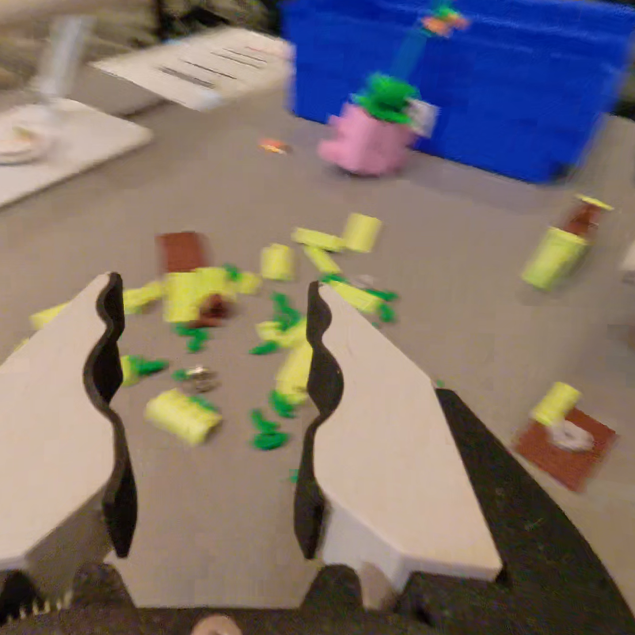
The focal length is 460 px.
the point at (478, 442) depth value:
9 cm
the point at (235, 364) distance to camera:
27 cm
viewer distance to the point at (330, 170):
45 cm
